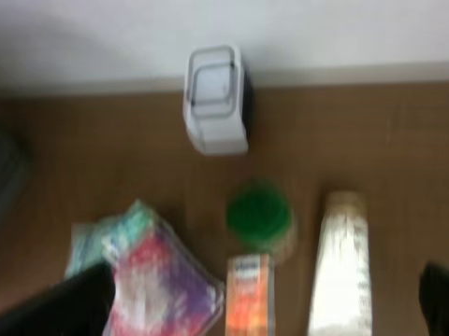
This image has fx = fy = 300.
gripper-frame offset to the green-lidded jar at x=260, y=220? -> 4 mm left; 109 mm down; 189 mm forward.
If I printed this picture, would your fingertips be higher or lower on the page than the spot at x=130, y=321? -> Higher.
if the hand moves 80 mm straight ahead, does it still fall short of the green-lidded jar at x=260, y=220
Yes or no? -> Yes.
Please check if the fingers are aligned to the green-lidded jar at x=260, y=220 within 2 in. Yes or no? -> No.
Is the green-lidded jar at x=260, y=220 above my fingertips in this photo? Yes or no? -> Yes.
